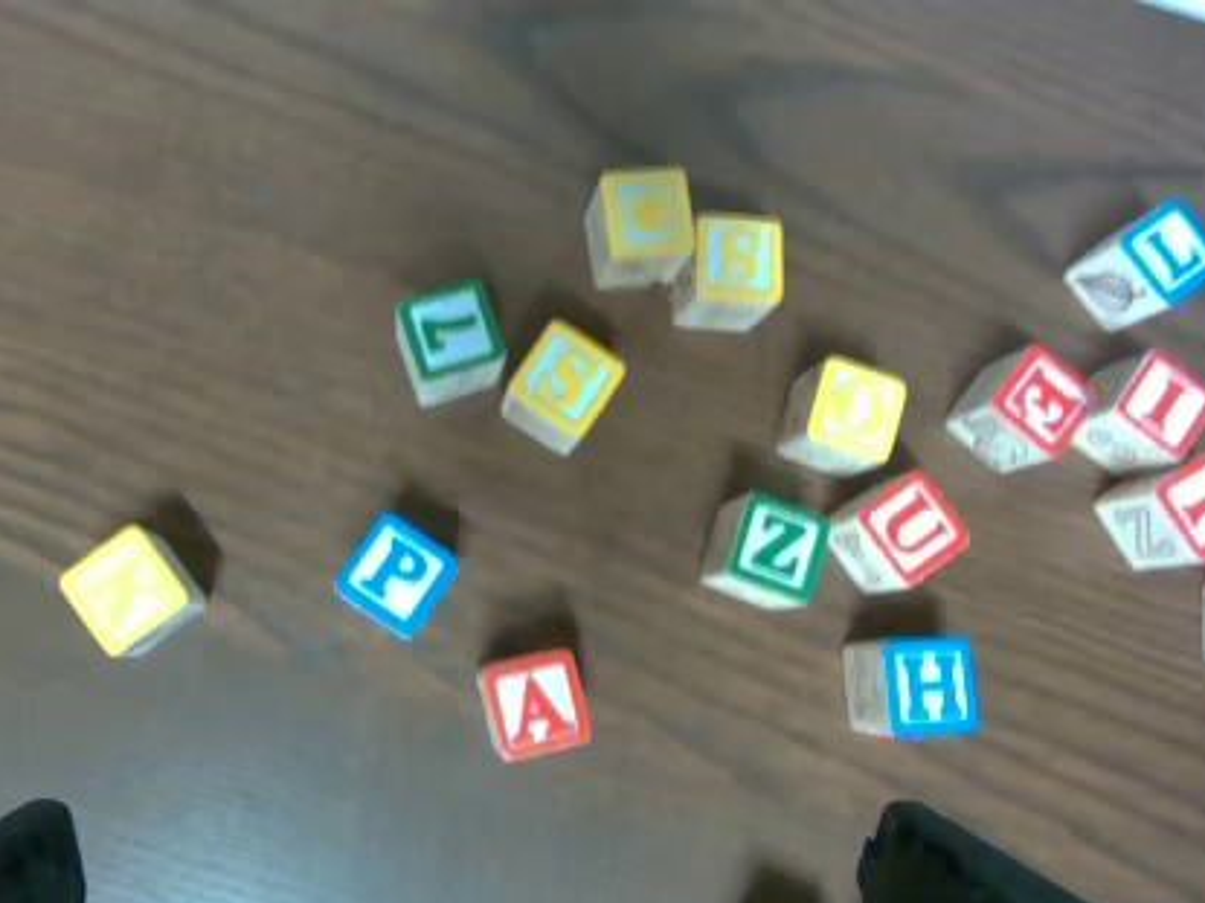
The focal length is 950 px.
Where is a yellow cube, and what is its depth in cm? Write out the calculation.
Location: (132, 593)
Opposite edges: (98, 546), (165, 638)
Apparent size = √((165 − 98)² + (638 − 546)²) = 114 px
Physical size ≈ 3.6 cm
Distance = focal length × physical size / apparent size = 950 × 3.6 / 114 = 30.0 cm
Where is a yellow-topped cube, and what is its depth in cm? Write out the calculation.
Location: (849, 396)
Opposite edges: (788, 404), (895, 431)
Apparent size = √((895 − 788)² + (431 − 404)²) = 110 px
Physical size ≈ 3.6 cm
Distance = focal length × physical size / apparent size = 950 × 3.6 / 110 = 31.1 cm
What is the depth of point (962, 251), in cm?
36.4
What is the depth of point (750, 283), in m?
0.324
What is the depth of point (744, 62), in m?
0.369
